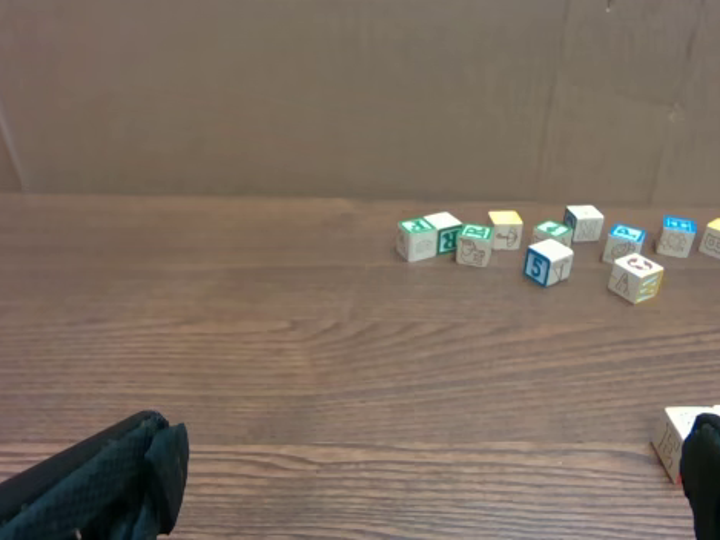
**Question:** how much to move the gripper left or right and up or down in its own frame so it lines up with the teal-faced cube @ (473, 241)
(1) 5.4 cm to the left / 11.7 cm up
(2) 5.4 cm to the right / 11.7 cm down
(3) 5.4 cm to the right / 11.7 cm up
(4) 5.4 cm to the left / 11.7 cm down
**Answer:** 2

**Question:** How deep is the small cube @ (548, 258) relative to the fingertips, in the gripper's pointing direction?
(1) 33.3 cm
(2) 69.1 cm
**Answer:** 1

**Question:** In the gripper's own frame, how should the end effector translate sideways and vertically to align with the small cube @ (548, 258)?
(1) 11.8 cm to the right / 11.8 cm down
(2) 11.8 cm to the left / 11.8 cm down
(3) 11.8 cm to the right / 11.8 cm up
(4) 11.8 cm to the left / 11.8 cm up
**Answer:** 1

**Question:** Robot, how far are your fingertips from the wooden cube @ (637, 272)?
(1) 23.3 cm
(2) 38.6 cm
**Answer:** 2

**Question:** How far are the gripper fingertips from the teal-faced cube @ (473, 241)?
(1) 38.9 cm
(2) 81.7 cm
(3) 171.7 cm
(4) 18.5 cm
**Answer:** 1

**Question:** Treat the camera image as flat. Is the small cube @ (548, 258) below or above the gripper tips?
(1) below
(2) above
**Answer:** 2

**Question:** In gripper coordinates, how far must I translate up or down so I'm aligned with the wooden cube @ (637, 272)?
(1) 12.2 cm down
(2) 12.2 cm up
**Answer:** 1

